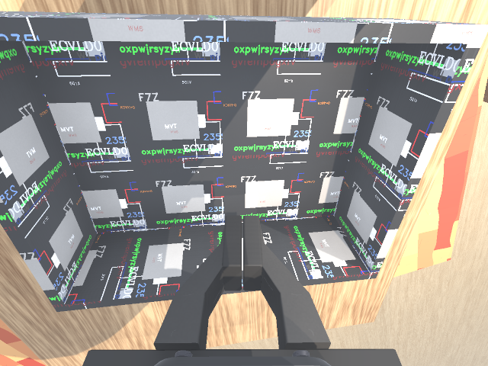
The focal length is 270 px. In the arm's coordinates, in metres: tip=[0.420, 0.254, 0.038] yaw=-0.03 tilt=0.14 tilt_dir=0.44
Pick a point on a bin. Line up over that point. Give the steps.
Bin: pixel (214, 142)
Spot straight below the gripper: (229, 159)
Gap right in the picture ~ -0.010 m
Gap up in the picture ~ 0.015 m
Picture right, in the arm's axes = (cos(yaw), sin(yaw)) = (cos(-0.03), sin(-0.03)) = (1.000, -0.030)
Picture up, in the arm's axes = (-sin(yaw), cos(yaw)) = (0.030, 1.000)
Move = gap right * picture right + gap up * picture up = -0.010 * (1.000, -0.030) + 0.015 * (0.030, 1.000) = (-0.010, 0.015) m
Target = tip + move = (0.420, 0.254) + (-0.010, 0.015) = (0.410, 0.269) m
Length of the move = sqrt((-0.010)**2 + 0.015**2) = 0.018 m
Lined up before the move (within 0.02 m)? 0.018 < 0.02, so yes
